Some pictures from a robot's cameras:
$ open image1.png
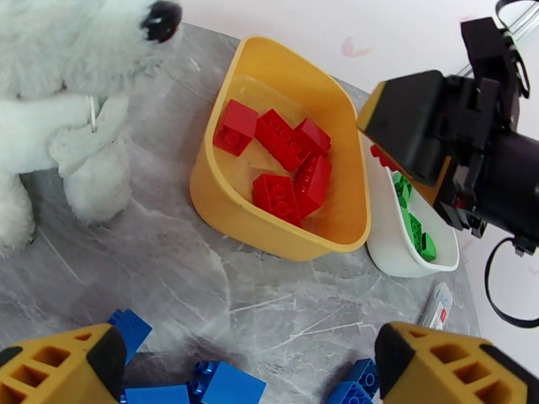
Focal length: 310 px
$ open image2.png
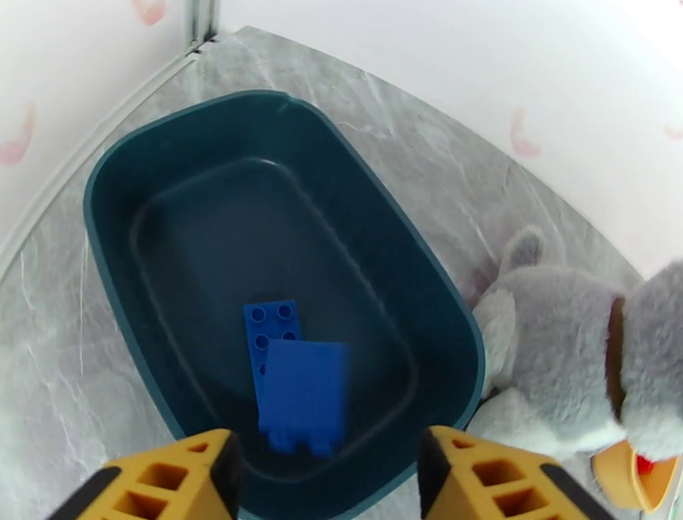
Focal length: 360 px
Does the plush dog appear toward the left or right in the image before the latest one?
Left.
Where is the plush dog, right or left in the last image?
Right.
